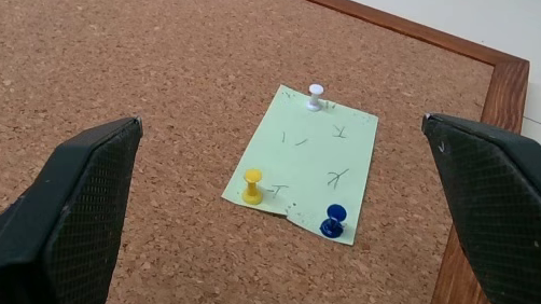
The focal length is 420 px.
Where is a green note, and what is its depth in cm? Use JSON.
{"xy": [311, 155], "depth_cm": 18.1}
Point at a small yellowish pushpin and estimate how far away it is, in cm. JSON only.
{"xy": [251, 194], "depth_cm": 16.0}
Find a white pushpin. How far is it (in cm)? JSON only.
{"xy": [316, 91], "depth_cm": 19.9}
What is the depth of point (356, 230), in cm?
15.5
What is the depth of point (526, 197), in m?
0.066
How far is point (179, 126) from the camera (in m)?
0.188
